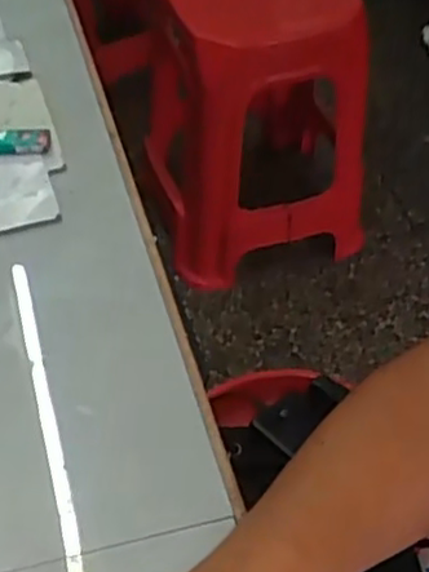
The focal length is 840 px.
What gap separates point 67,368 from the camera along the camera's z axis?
0.541 metres

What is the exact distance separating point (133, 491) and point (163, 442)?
42 mm

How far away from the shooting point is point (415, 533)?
1.566 ft

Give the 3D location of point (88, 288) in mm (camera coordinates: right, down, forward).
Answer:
(-90, 2, 595)

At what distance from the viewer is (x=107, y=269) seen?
2.033 ft

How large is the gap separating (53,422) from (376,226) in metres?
1.195

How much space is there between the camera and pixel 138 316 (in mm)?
591

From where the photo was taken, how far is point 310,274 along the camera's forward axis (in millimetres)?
1568

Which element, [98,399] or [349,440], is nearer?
[349,440]

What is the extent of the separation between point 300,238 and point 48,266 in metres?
0.989

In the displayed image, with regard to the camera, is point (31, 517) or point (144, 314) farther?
point (144, 314)

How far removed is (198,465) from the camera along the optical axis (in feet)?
1.639

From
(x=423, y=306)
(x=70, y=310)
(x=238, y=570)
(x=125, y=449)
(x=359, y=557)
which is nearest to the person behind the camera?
(x=238, y=570)

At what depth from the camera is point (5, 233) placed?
62.6 cm

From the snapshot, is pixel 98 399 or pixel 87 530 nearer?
pixel 87 530

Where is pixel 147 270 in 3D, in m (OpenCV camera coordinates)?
(-0.050, -0.011, 0.628)

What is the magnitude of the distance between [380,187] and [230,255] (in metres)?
0.369

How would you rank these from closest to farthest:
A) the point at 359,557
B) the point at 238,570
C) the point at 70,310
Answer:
the point at 238,570, the point at 359,557, the point at 70,310

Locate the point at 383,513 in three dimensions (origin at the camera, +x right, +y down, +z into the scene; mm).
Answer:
(93, 125, 452)

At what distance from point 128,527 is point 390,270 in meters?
1.187

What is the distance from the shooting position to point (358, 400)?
1.614 feet

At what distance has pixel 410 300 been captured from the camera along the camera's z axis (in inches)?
60.49

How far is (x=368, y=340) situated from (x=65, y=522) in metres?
1.061
